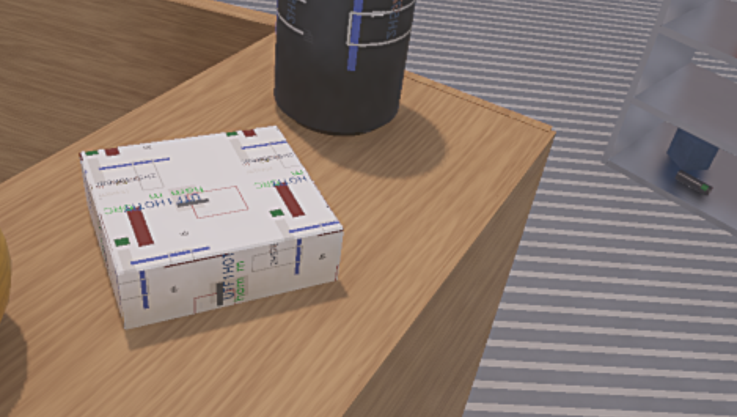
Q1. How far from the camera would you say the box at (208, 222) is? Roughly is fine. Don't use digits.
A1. two hundred seventy millimetres

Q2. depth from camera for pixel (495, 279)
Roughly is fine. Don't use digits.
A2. four hundred twenty-nine millimetres

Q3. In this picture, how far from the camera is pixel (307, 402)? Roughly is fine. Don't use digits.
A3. two hundred forty-six millimetres

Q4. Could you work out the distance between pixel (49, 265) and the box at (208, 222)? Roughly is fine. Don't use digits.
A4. sixty-six millimetres

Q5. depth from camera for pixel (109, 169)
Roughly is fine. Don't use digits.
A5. two hundred eighty-eight millimetres

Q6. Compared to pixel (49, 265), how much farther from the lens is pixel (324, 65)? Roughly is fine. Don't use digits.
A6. sixty-five millimetres

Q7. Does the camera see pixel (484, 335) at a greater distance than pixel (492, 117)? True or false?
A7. true

